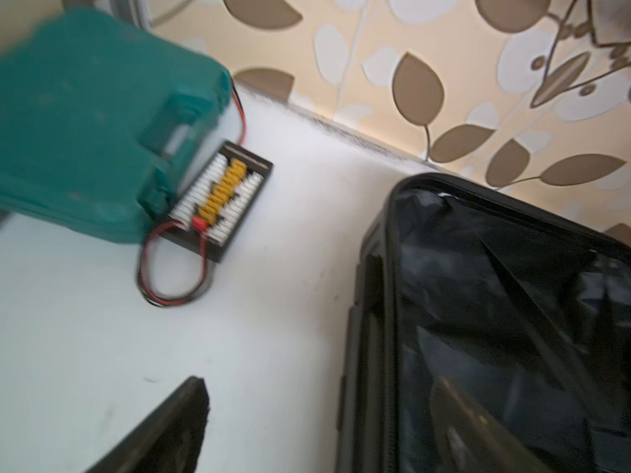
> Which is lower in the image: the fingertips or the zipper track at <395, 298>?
The fingertips
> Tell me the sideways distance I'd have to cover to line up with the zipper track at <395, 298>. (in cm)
Right by 5.5cm
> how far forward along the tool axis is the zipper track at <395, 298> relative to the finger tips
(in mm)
About 95mm
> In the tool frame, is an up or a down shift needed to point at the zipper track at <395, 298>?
Down
